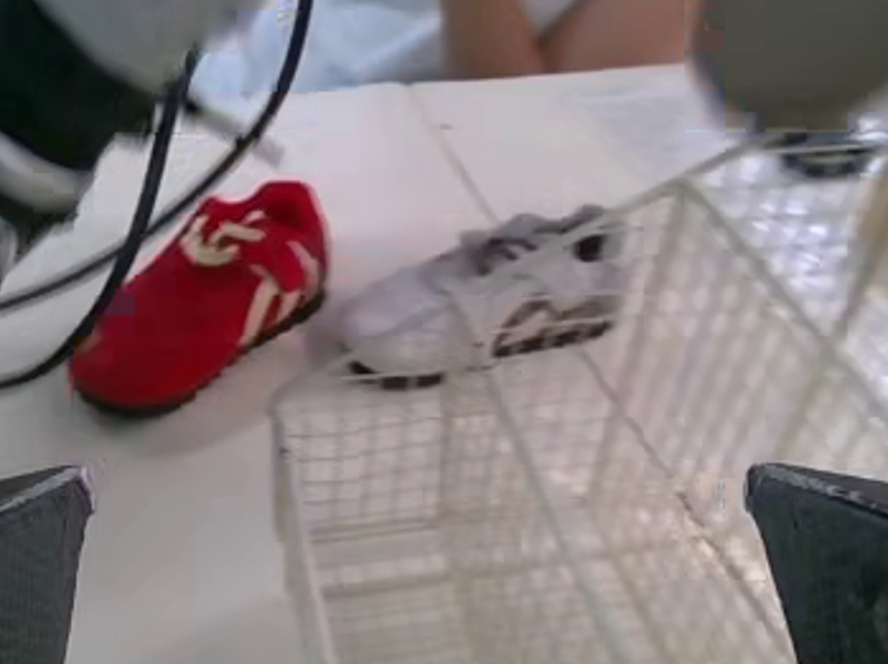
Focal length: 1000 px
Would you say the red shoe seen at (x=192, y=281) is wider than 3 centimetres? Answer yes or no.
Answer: yes
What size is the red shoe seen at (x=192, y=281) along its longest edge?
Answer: 15.7 centimetres
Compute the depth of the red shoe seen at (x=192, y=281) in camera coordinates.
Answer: 48.9 centimetres
